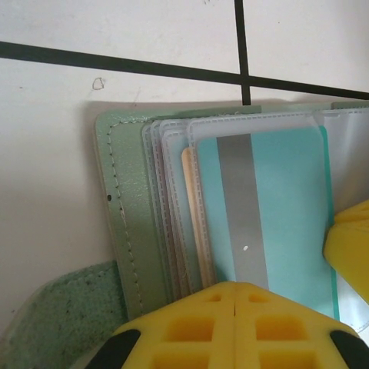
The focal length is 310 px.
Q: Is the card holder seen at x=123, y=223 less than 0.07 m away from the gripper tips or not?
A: Yep
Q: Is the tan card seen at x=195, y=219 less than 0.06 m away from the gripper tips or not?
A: Yep
